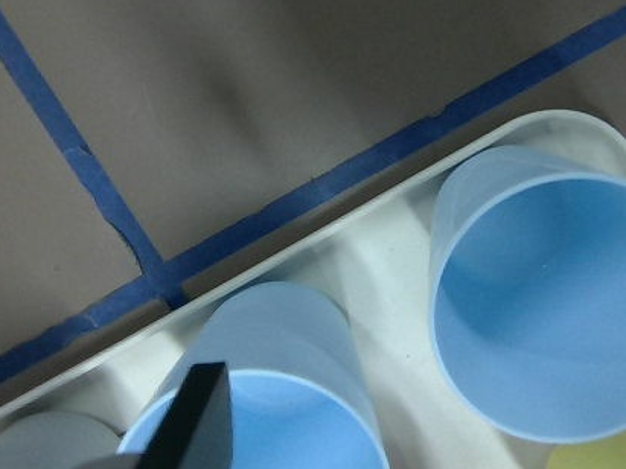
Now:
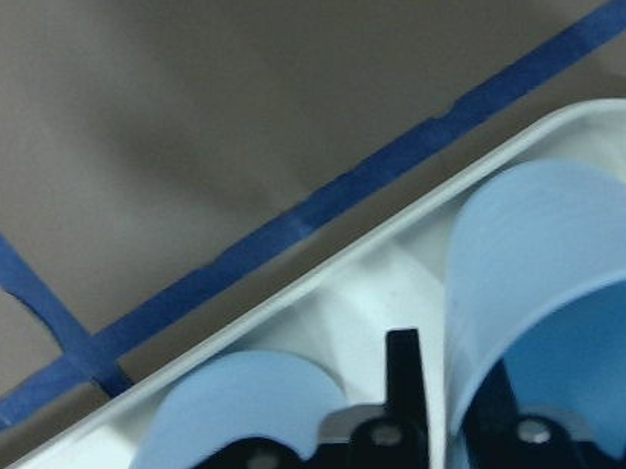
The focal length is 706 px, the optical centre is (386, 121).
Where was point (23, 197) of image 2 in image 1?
[128, 151]
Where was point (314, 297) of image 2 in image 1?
[331, 246]
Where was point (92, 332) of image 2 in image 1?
[165, 259]
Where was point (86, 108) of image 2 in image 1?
[179, 90]
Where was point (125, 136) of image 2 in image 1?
[205, 112]
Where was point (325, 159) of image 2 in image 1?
[347, 141]
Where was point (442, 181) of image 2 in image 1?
[433, 165]
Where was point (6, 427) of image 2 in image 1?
[94, 328]
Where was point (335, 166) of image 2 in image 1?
[354, 147]
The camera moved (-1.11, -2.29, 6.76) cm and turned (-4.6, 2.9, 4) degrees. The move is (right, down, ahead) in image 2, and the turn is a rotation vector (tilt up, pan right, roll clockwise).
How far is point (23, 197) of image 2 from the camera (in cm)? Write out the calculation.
Match in image 1: (128, 151)
Lens distortion: small
With the camera's turn undone = (128, 151) rotated by (4.6, -2.9, -4) degrees = (88, 114)
Disparity in y = 114 - 197 = -83 px
Pixels from centre = 114 - 121 = -7 px
Depth = (focal length · move down - pixels from centre · move ahead) / disparity = (706 · (-2.29) - (-7) · 6.76) / (-83) = (-1616.74 - (-47.32)) / (-83) = -1569.42 / (-83) = 18.9 cm
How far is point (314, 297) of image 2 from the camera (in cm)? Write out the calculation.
Match in image 1: (331, 246)
Lens distortion: small
With the camera's turn undone = (331, 246) rotated by (4.6, -2.9, -4) degrees = (303, 193)
Disparity in y = 193 - 297 = -104 px
Pixels from centre = 193 - 121 = 72 px
Depth = (focal length · move down - pixels from centre · move ahead) / disparity = (706 · (-2.29) - 72 · 6.76) / (-104) = (-1616.74 - 486.72) / (-104) = -2103.46 / (-104) = 20.2 cm
